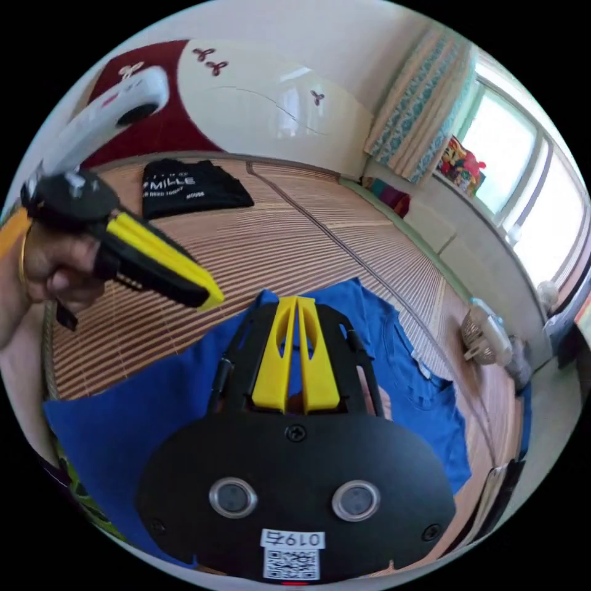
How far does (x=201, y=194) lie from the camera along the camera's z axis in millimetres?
511

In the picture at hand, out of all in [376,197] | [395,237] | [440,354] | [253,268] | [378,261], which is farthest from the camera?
[376,197]

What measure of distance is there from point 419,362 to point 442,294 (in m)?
0.743

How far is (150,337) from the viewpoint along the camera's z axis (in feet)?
0.757

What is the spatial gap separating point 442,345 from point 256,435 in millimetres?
763

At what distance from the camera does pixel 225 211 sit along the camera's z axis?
52.9cm

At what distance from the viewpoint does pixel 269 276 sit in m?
0.413

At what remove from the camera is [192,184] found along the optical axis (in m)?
0.541

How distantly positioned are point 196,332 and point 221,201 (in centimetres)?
50.2

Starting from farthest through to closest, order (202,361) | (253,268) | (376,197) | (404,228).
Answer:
(376,197)
(404,228)
(253,268)
(202,361)

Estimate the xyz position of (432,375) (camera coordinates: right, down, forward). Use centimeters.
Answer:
(40.6, 22.2, 39.6)

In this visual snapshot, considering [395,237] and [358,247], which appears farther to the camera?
[395,237]

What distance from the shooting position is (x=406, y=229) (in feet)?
4.344

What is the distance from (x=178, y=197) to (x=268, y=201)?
37.5 centimetres

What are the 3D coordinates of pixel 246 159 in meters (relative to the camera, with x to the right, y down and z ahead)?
(-0.332, -0.916, 0.865)

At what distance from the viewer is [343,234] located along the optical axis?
28.62 inches

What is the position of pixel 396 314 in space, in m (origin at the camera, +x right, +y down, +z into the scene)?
(0.288, 0.037, 0.455)

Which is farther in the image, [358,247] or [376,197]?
[376,197]

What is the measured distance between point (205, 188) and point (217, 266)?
44.5 centimetres

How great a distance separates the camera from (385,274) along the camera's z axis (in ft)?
2.099

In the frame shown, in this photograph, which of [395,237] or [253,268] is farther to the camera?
[395,237]

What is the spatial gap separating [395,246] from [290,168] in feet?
3.124

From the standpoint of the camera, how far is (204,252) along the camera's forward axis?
1.279 ft
